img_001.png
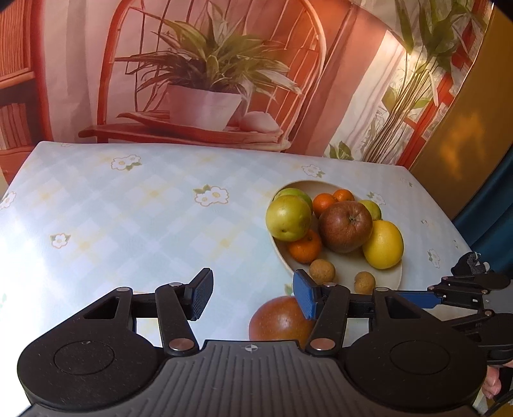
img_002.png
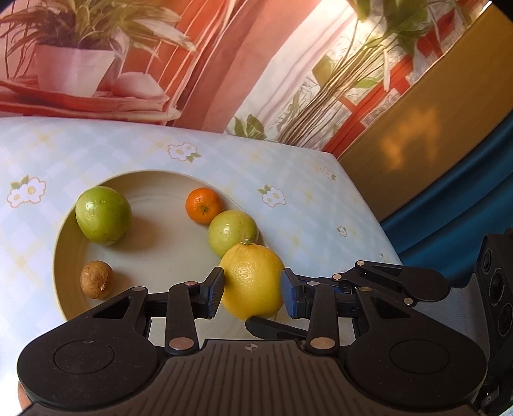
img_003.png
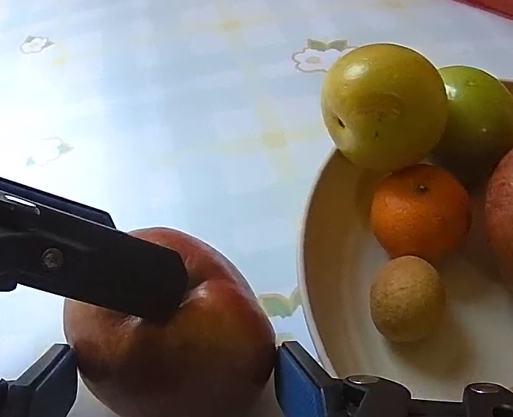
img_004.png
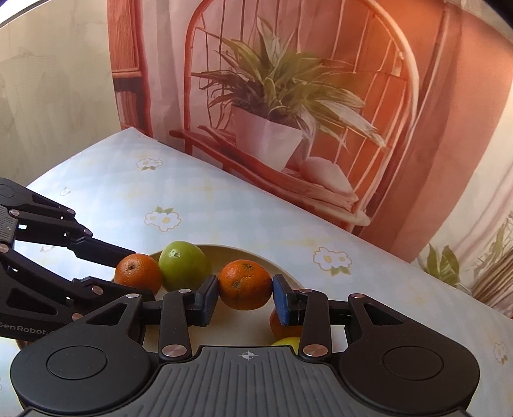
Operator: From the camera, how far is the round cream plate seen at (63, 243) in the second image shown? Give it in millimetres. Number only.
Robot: 138
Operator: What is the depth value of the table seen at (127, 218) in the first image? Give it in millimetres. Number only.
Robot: 242
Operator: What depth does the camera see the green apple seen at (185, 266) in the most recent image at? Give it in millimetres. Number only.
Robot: 179
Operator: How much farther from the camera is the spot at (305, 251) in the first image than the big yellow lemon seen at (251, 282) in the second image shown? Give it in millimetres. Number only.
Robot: 95
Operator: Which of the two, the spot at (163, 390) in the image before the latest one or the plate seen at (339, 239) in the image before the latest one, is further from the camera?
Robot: plate seen at (339, 239) in the image before the latest one
